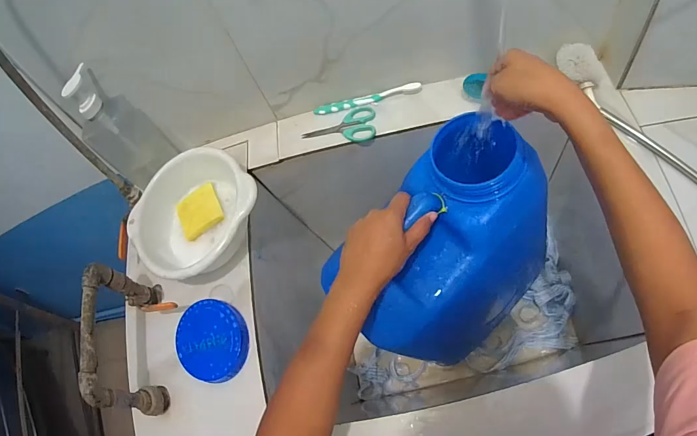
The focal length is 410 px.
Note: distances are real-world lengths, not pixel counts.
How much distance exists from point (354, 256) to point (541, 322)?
0.608 m

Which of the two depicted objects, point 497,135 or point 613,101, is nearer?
point 497,135

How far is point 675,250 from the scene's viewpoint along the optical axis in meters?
0.237

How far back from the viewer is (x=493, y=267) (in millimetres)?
502

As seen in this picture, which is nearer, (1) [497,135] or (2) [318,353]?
(2) [318,353]

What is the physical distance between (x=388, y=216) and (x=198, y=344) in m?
0.331

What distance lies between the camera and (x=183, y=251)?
23.51 inches

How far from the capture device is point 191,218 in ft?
2.010

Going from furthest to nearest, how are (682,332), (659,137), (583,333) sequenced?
(583,333) → (659,137) → (682,332)

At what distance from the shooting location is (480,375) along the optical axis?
799mm

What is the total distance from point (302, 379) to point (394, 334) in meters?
0.156

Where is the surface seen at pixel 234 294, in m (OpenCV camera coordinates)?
(-0.169, 0.109, 0.567)

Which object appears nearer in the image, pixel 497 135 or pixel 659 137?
pixel 497 135

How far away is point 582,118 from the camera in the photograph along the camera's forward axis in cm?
28.0

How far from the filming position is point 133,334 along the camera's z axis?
0.589 metres

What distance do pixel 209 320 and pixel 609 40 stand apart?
2.508 ft

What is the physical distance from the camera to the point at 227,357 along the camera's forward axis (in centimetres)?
51.7

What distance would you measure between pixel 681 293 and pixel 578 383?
0.242 metres

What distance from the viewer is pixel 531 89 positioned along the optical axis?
1.017 ft

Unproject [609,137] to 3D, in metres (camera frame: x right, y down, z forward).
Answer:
(0.205, -0.068, 0.269)

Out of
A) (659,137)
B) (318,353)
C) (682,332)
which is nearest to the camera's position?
(682,332)

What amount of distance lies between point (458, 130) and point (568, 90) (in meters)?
0.185

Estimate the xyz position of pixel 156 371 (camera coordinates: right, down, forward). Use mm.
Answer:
(-316, 233, 558)
